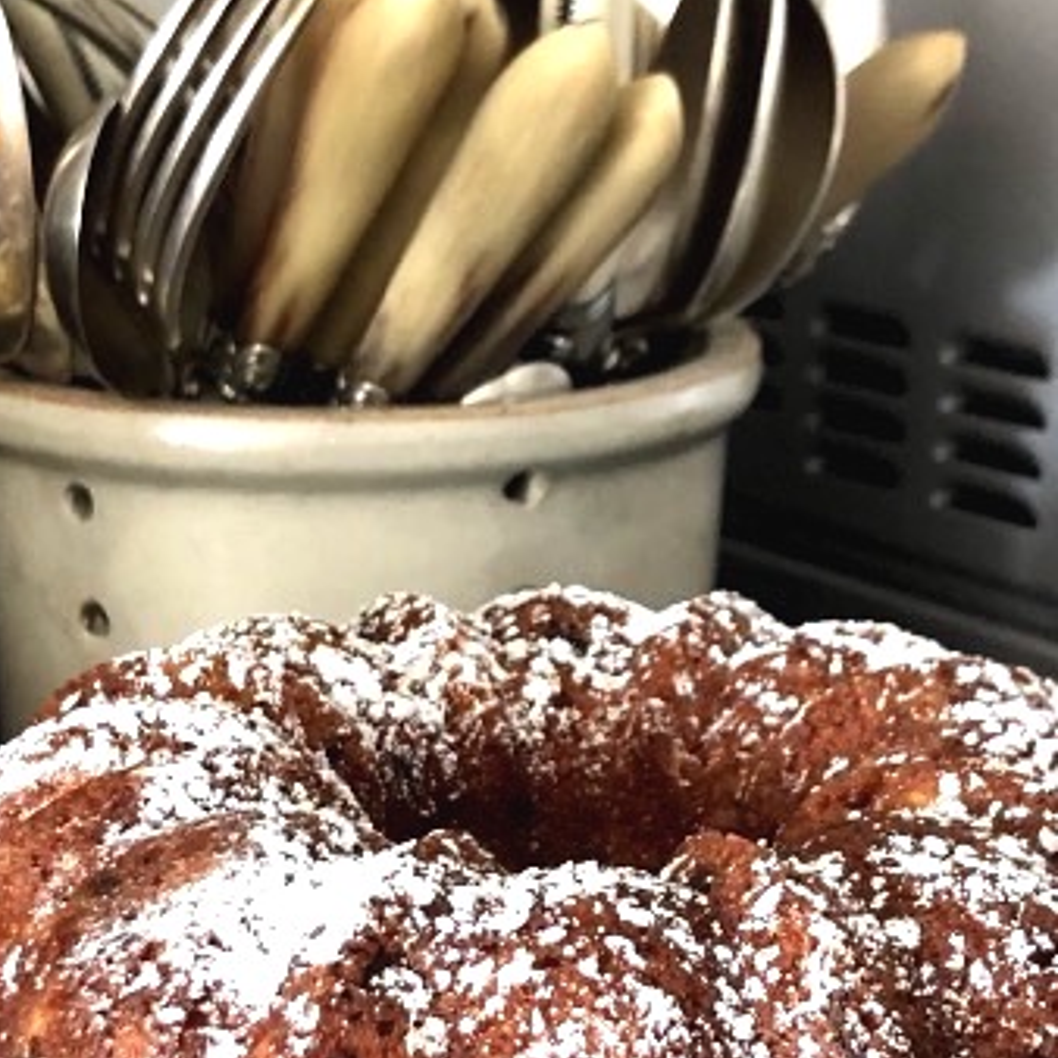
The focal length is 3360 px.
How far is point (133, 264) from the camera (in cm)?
65.8
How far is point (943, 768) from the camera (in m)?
0.590
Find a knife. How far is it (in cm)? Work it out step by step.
Position in the image: (489, 201)
Edges: (364, 399), (602, 26)
Span in pixels = √((602 - 364)² + (399 - 26)²) = 442 px
Actual span ≈ 8.6 cm
Distance = focal length · actual span / span in pixels = 3360 · 8.6 / 442 = 65.4 cm
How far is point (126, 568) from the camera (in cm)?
68.6
